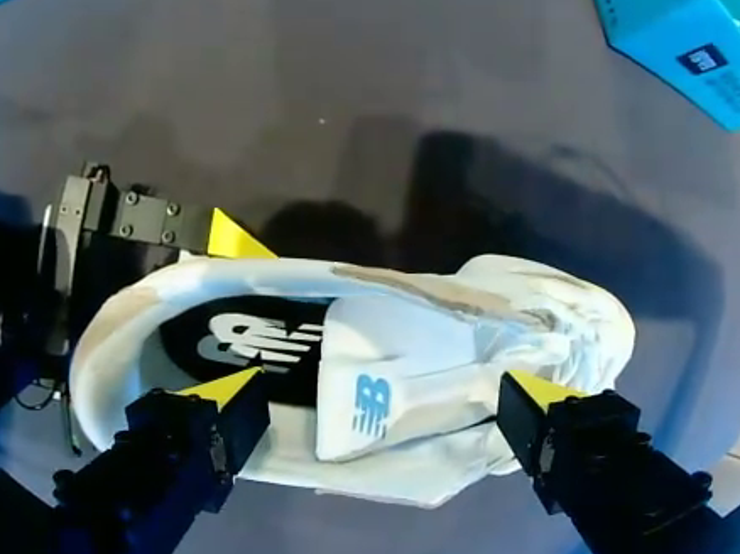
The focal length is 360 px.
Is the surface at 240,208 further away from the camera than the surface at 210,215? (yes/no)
yes
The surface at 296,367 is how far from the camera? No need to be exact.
It's roughly 0.16 metres from the lens.
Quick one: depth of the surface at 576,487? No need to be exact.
The surface at 576,487 sits about 0.06 metres away.
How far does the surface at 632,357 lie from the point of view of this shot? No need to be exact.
Its depth is about 0.26 metres.
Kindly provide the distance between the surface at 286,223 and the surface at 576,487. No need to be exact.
Roughly 0.18 metres.
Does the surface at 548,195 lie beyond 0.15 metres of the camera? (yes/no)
yes
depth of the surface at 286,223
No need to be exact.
That's 0.19 metres.
